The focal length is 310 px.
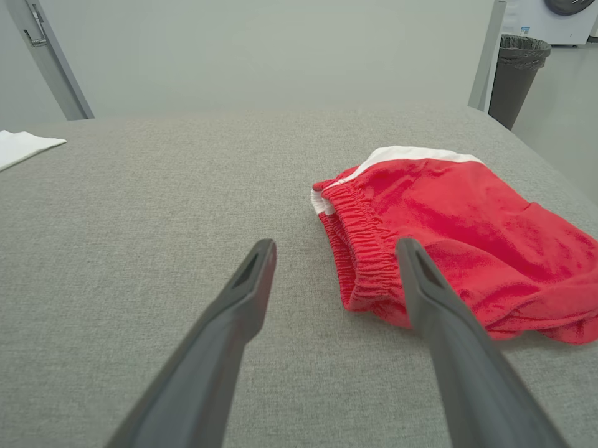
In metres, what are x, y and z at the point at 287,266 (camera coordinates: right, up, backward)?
(-0.007, -0.030, -0.219)

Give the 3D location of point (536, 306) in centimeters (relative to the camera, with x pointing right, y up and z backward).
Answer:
(12.6, -4.4, -15.3)

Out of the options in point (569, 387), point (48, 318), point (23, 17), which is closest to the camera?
point (569, 387)

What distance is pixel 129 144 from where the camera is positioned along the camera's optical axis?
0.349m

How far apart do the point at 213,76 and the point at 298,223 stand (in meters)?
0.566

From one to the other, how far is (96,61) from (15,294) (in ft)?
2.060

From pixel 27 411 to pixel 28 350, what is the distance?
0.116 ft

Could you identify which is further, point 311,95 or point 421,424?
point 311,95

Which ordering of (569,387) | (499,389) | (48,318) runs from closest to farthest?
(499,389), (569,387), (48,318)

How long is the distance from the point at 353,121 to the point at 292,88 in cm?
37.6

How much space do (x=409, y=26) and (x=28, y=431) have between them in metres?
0.762

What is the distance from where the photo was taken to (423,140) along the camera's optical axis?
32.4cm

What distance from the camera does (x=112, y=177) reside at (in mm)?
300

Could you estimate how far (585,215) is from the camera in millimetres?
230

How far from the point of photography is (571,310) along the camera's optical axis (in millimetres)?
150

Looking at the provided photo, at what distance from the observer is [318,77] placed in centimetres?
67.3

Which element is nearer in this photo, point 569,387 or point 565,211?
point 569,387

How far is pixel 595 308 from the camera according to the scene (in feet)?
0.492

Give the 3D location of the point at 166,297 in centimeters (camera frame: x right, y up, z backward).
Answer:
(-8.6, -4.8, -21.0)

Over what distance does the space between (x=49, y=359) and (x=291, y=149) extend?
25.2cm

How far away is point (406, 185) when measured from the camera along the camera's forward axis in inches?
8.30

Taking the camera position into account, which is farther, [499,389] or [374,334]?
[374,334]

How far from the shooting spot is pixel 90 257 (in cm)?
23.2
